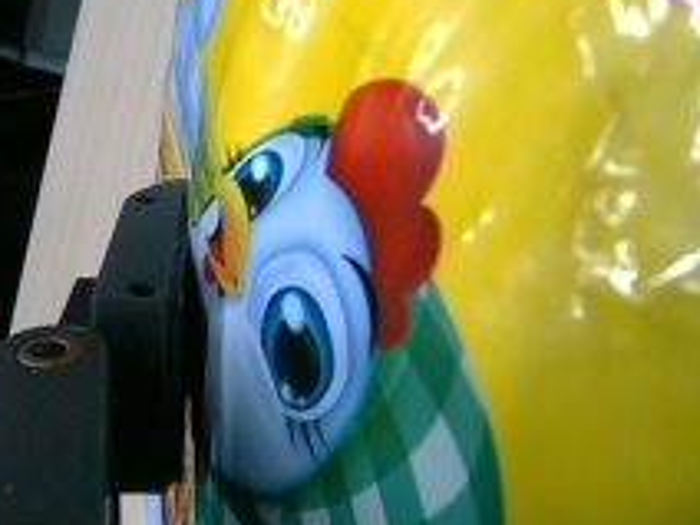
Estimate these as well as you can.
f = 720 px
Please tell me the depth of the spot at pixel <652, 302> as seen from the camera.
0.051 meters
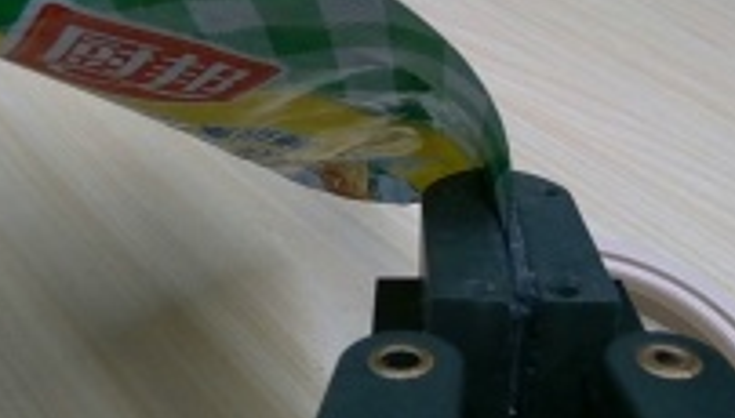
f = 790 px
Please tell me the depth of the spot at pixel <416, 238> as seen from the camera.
0.299 meters
